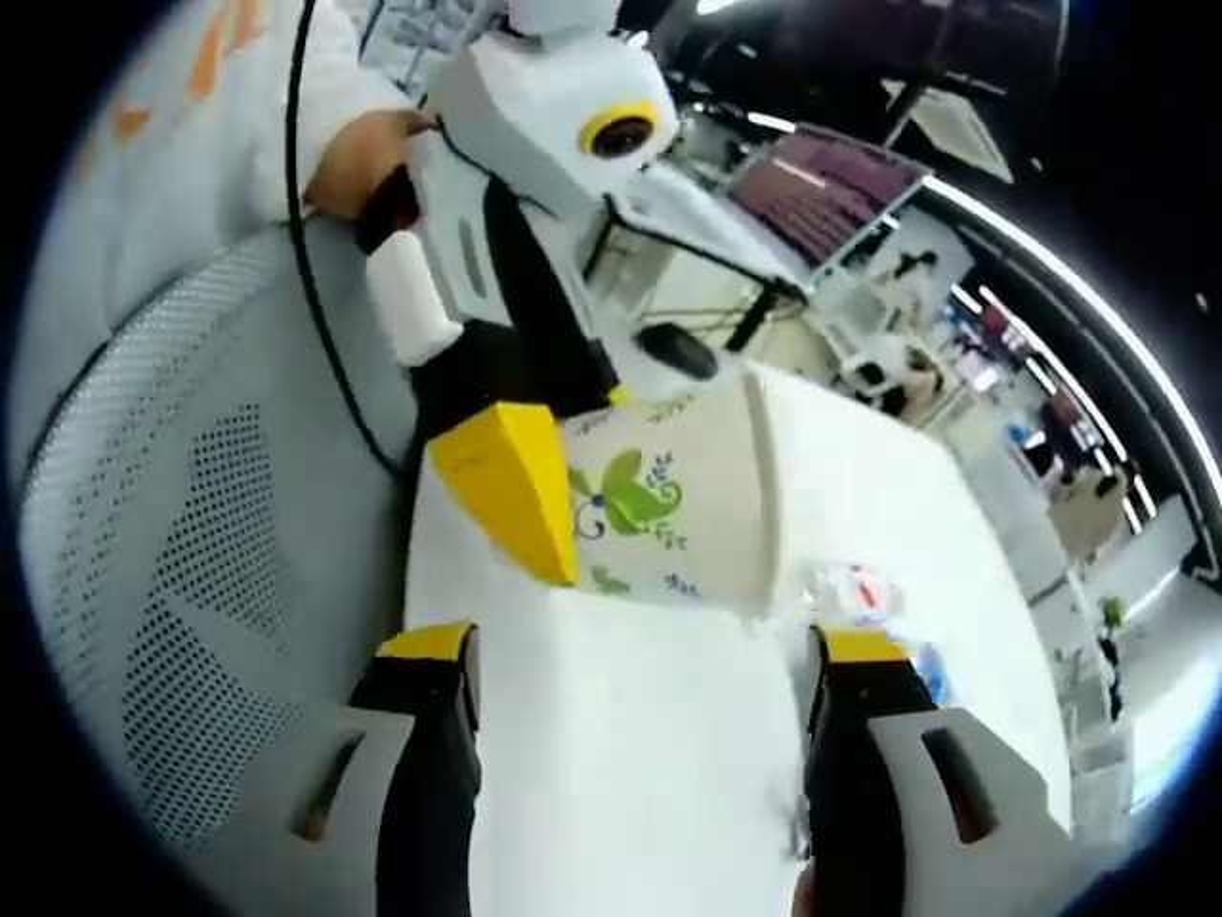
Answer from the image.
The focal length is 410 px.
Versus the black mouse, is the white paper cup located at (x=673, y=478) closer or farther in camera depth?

closer

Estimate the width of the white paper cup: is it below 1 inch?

no

